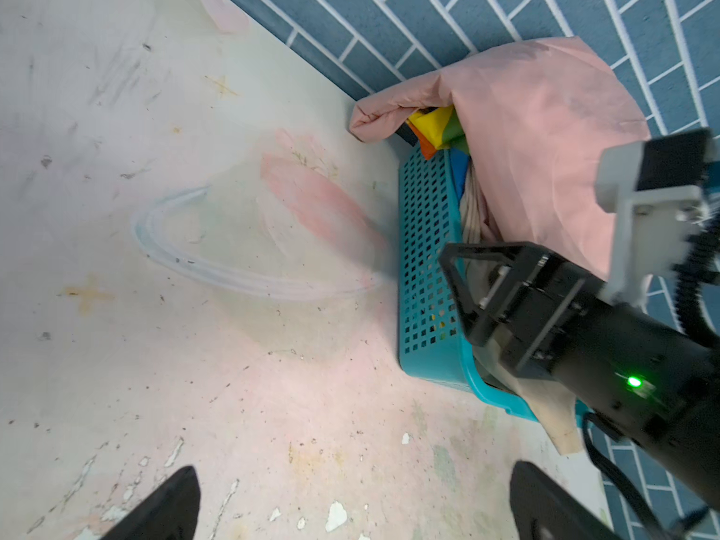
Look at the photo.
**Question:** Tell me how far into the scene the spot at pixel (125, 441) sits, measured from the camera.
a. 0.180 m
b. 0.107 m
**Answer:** a

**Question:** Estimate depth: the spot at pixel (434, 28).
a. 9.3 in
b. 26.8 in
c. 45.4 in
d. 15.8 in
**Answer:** d

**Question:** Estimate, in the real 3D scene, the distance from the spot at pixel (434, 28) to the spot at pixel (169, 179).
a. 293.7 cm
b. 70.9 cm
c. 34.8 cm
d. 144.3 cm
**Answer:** c

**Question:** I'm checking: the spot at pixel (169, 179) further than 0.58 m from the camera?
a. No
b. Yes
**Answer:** a

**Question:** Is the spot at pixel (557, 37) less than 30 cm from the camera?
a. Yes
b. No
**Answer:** b

